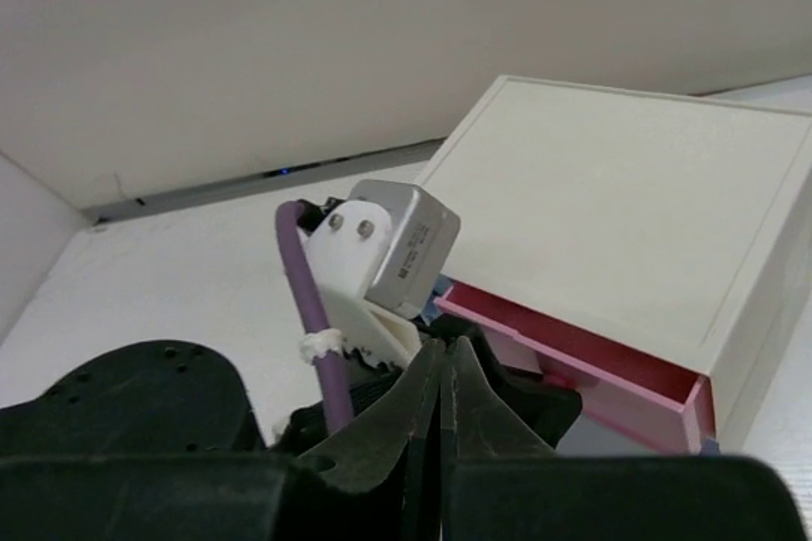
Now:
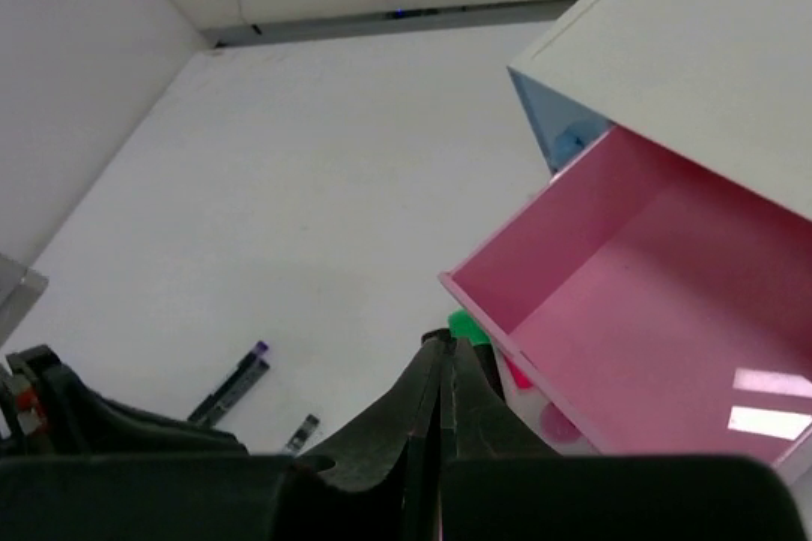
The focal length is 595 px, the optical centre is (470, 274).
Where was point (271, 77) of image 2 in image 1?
[159, 246]
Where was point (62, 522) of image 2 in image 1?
on the gripper
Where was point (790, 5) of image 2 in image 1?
[569, 167]
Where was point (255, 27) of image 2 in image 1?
[138, 200]
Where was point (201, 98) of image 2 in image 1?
[88, 275]
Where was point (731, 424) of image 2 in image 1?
hidden
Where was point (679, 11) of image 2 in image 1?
[493, 178]
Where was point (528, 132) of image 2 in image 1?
hidden
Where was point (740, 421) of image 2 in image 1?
hidden
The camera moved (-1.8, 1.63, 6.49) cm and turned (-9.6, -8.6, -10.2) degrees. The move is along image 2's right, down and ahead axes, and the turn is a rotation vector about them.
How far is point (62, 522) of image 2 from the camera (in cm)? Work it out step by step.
In image 1: it moves with the camera, so can't triangulate
Depth: about 3.1 cm
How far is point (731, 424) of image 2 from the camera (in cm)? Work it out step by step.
In image 1: hidden, so can't triangulate
Depth: about 25.4 cm
